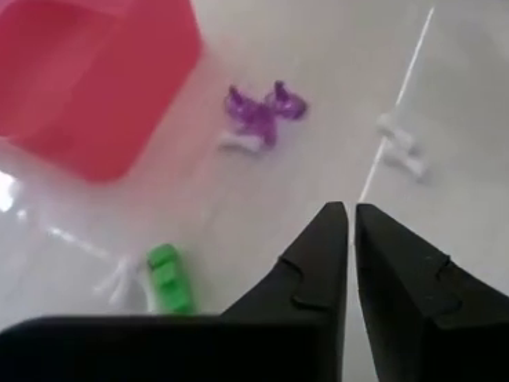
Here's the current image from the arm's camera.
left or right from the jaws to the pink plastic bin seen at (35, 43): left
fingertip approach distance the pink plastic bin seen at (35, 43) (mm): 203
